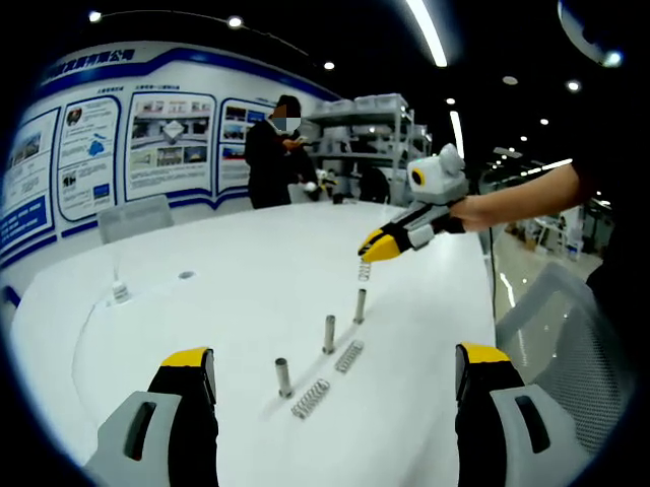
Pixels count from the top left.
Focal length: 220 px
- the surface at (263, 333)/the surface at (430, 359) farther from lens: The surface at (263, 333)
- depth of the surface at (195, 205): 1.82 metres
- camera distance the surface at (455, 100) minus the surface at (294, 74): 0.69 metres
- depth at the surface at (463, 256): 0.64 metres
- the surface at (266, 118) depth value: 2.16 metres
